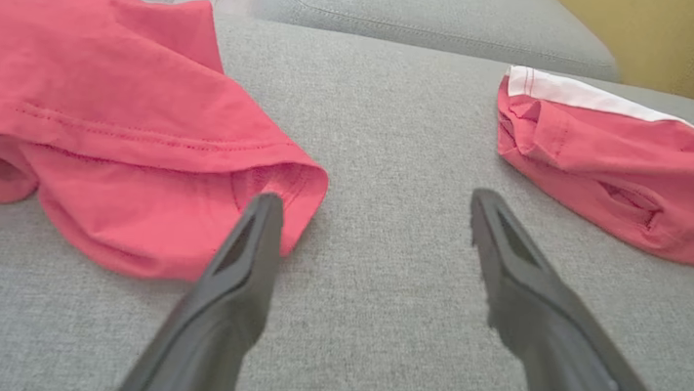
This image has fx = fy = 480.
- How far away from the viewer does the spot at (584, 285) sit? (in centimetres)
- It's 25 centimetres away.
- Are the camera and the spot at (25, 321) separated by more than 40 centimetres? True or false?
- False.
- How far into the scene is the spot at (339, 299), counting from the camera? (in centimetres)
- Approximately 22 centimetres.
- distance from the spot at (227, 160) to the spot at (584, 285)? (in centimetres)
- I get 19 centimetres.
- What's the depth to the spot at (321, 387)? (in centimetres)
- 19 centimetres.
